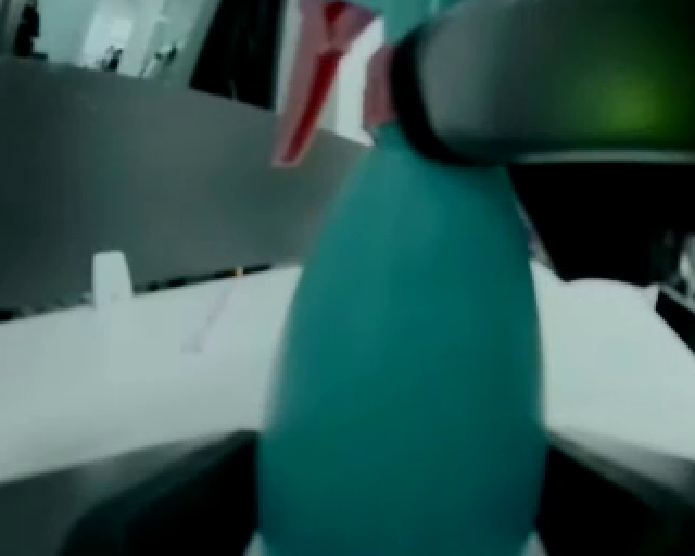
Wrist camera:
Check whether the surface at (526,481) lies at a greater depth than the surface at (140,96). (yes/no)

No

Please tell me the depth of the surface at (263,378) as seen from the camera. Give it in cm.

22.0

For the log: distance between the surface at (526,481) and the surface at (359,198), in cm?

6.6

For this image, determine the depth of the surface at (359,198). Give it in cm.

6.1

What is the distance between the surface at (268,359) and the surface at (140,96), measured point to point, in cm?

32.1

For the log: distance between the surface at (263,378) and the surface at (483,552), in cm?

18.9

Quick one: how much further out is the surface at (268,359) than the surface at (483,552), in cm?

19.8

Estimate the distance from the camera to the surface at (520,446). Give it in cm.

5.3

